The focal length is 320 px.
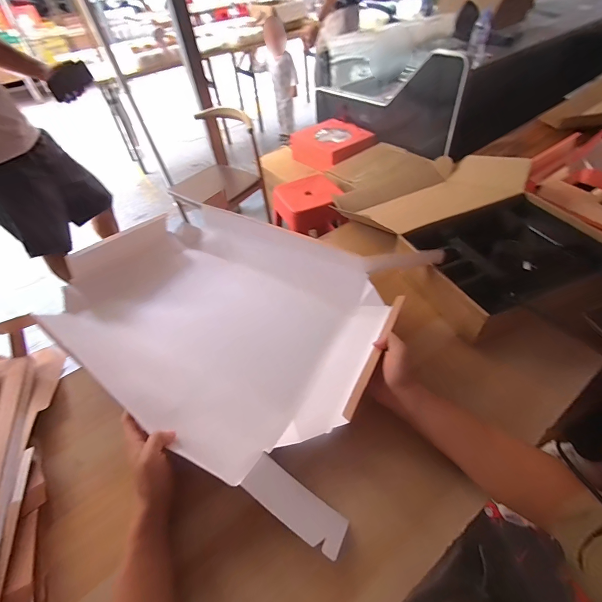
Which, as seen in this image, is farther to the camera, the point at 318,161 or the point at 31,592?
the point at 318,161

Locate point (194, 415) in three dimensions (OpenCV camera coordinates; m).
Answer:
(-0.168, 0.181, 0.507)

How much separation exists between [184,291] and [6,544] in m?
0.489

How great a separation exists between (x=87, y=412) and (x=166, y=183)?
2148 millimetres

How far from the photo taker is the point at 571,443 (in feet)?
3.026

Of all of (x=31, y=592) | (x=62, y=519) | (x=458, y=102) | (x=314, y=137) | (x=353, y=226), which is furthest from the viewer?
(x=314, y=137)

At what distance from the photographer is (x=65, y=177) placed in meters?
1.367

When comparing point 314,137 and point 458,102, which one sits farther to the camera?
point 314,137

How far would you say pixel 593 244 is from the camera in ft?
2.051

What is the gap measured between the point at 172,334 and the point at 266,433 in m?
0.291

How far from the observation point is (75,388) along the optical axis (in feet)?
1.991

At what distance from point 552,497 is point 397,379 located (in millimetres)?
207

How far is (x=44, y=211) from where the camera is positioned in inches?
50.24

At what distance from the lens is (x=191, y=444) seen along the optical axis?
0.466 metres

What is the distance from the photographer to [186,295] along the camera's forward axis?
748 mm

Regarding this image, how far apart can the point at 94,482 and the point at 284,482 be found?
1.007 feet

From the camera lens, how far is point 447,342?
62.2 centimetres

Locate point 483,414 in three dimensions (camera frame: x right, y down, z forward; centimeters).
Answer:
(32.8, 20.5, 58.0)

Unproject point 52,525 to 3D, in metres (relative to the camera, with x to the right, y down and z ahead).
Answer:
(-0.346, 0.313, 0.449)

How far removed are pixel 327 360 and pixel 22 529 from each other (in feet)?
1.605

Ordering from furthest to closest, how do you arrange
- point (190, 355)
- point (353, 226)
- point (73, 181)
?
point (73, 181), point (353, 226), point (190, 355)

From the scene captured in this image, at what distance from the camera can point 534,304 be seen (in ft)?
1.943

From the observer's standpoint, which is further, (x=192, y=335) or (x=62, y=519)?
(x=192, y=335)
